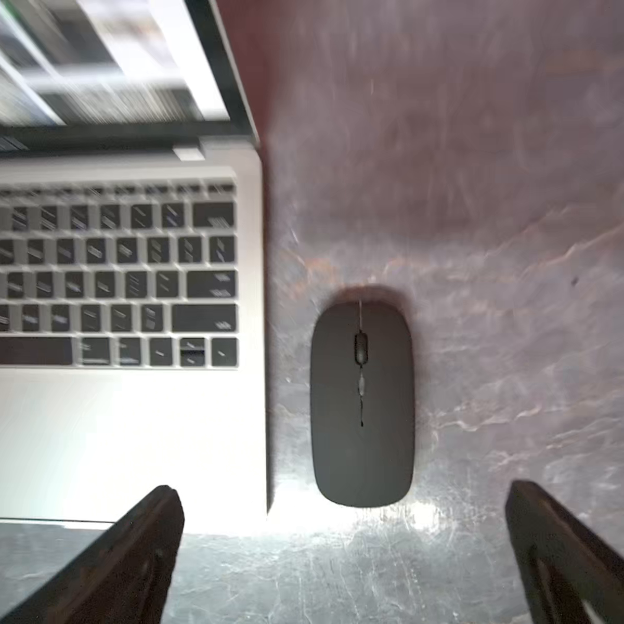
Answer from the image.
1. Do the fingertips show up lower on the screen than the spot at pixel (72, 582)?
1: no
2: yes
1
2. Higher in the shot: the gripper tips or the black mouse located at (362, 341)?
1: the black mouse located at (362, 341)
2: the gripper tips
1
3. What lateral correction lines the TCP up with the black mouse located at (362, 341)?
10 millimeters right
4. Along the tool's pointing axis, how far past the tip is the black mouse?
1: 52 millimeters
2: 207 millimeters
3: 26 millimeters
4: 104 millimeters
4
